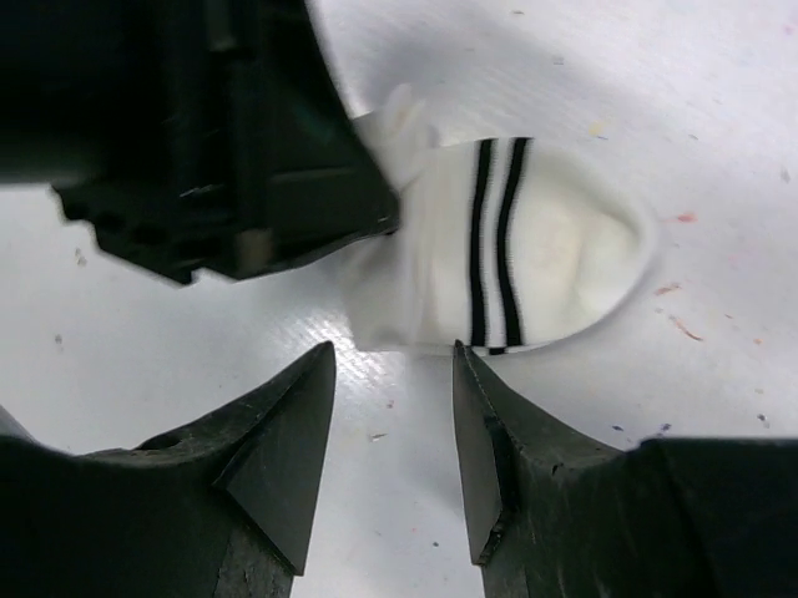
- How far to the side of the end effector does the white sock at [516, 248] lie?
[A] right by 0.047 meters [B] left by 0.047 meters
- [A] right by 0.047 meters
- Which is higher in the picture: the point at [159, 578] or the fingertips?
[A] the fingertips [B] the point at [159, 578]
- [A] the fingertips
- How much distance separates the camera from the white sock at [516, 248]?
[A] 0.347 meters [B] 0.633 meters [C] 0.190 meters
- [C] 0.190 meters
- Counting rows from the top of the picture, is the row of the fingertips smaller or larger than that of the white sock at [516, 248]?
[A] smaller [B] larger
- [B] larger
